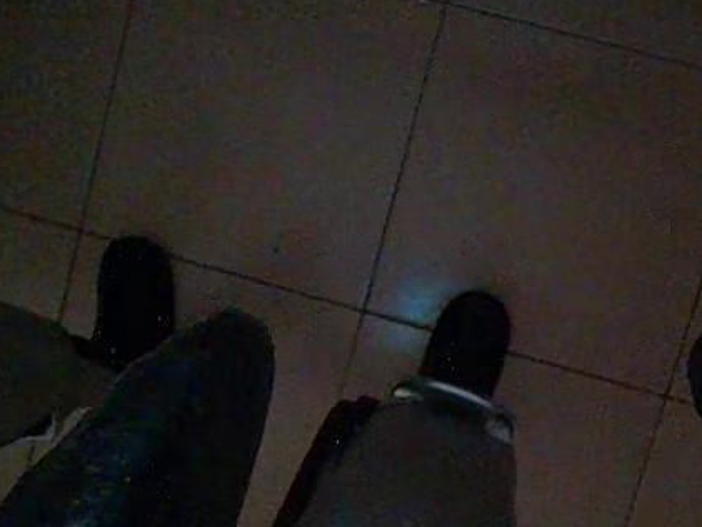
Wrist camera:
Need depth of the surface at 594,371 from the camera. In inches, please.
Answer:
24.0 in from the camera.
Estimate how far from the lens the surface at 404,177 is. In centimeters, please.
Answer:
The surface at 404,177 sits about 63.8 cm away.
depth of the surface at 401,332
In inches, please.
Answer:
26.4 in.
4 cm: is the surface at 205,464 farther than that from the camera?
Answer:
yep
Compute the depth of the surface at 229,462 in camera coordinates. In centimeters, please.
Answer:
Somewhere near 8.2 cm.
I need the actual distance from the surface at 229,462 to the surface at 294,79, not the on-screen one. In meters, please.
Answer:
Estimated: 0.620 m.
